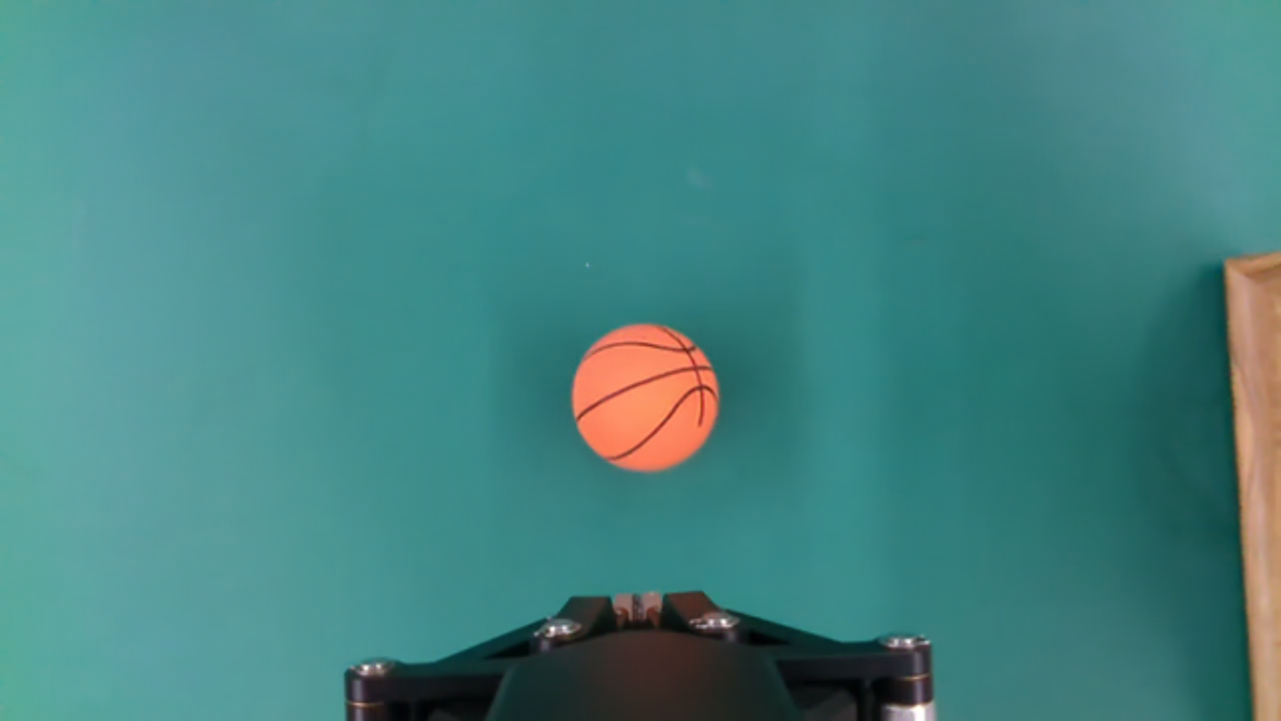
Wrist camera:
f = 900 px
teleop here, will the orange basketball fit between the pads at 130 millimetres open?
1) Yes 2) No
1
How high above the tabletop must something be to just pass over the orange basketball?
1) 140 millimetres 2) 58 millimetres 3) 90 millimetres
2
